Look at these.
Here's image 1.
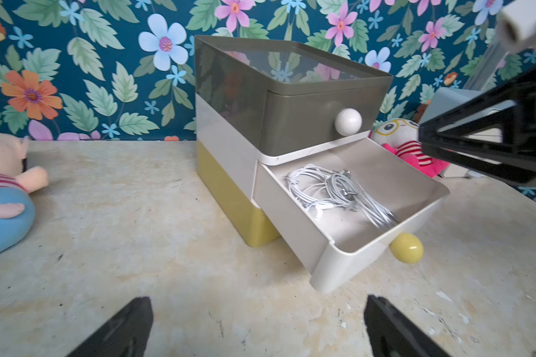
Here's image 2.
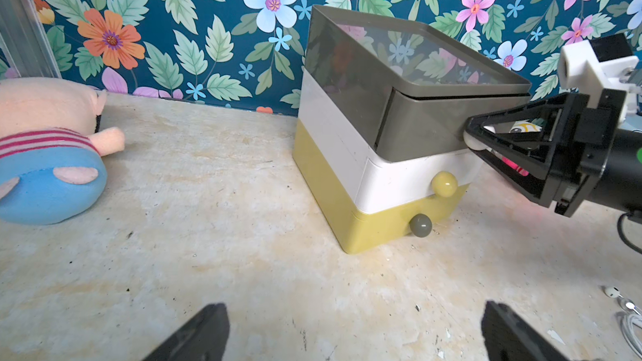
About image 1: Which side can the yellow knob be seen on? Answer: right
